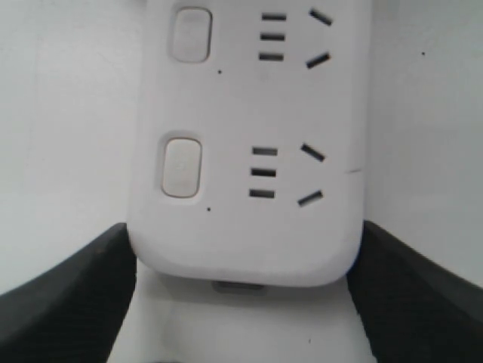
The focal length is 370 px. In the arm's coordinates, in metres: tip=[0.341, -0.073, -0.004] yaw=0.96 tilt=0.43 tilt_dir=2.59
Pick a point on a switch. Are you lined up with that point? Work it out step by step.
Switch: pixel (192, 32)
Spot straight below the gripper: (245, 263)
Gap right in the image ≈ -0.017 m
Gap up in the image ≈ 0.073 m
Image right, in the arm's axes = (cos(yaw), sin(yaw)) = (cos(0.96), sin(0.96)) = (0.574, 0.819)
Image up, in the arm's axes = (-sin(yaw), cos(yaw)) = (-0.819, 0.574)
Move = gap right × image right + gap up × image up = -0.017 × (0.574, 0.819) + 0.073 × (-0.819, 0.574) = (-0.070, 0.028) m
New position = tip + move = (0.341, -0.073) + (-0.070, 0.028) = (0.271, -0.045) m
Distance to move = √((-0.070)² + 0.028²) = 0.075 m
Lined up (within 0.02 m)? 0.075 ≥ 0.02, so no
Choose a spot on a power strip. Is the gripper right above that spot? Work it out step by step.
Power strip: pixel (247, 192)
Spot straight below the gripper: (245, 263)
Gap right in the image ≈ 0.000 m
Gap up in the image ≈ 0.022 m
Image right, in the arm's axes = (cos(yaw), sin(yaw)) = (cos(0.96), sin(0.96)) = (0.574, 0.819)
Image up, in the arm's axes = (-sin(yaw), cos(yaw)) = (-0.819, 0.574)
Move = gap right × image right + gap up × image up = 0.000 × (0.574, 0.819) + 0.022 × (-0.819, 0.574) = (-0.018, 0.013) m
New position = tip + move = (0.341, -0.073) + (-0.018, 0.013) = (0.323, -0.060) m
Distance to move = √((-0.018)² + 0.013²) = 0.022 m
Lined up (within 0.02 m)? 0.022 ≥ 0.02, so no
